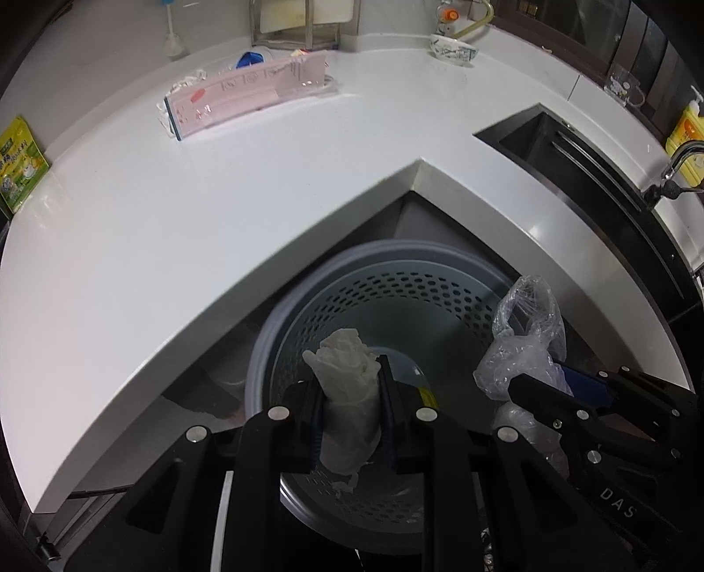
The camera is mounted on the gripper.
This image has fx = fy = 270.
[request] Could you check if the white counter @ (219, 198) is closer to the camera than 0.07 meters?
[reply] no
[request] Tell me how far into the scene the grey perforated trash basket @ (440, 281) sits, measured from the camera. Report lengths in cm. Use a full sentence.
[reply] The grey perforated trash basket @ (440, 281) lies at roughly 25.9 centimeters from the camera.
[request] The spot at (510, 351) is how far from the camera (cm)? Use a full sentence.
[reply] The distance between the lens and the spot at (510, 351) is 13.7 centimeters.
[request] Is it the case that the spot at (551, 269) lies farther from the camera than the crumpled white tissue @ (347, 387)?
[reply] yes
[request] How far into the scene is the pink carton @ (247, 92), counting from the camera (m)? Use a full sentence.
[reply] The pink carton @ (247, 92) appears at a camera distance of 0.195 meters.
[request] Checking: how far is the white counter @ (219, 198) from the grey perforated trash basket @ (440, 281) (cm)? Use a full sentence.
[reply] A string stretched from the white counter @ (219, 198) to the grey perforated trash basket @ (440, 281) would measure 21.1 centimeters.
